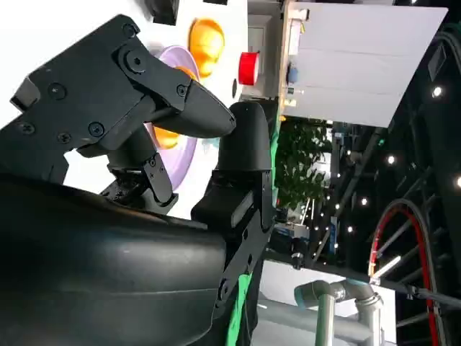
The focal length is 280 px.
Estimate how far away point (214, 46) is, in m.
0.453
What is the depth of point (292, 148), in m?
4.194
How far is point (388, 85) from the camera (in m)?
2.289
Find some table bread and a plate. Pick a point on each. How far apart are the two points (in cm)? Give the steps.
Table bread: pixel (206, 37), depth ≈ 44.2 cm
Plate: pixel (180, 162), depth ≈ 44.9 cm
Difference in the image plane ≈ 20.2 cm
Depth difference = 44.9 - 44.2 = 0.7 cm
Distance = √(difference in the image plane² + depth difference²) = √(20.2² + 0.7²) = 20.2 cm
